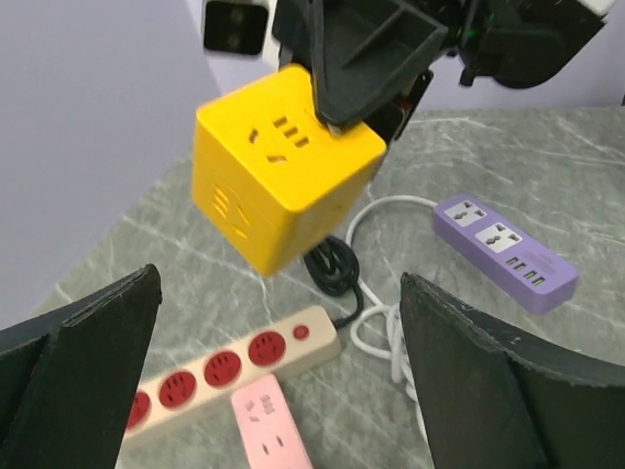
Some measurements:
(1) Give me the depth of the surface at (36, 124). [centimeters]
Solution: 55.5 centimeters
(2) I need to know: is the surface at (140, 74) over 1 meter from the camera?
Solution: Nope
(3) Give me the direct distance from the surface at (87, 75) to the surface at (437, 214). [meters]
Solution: 0.532 meters
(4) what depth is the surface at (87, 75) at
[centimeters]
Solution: 61.4 centimeters
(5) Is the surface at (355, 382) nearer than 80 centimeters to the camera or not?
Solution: Yep
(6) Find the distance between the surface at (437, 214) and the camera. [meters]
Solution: 0.494 meters
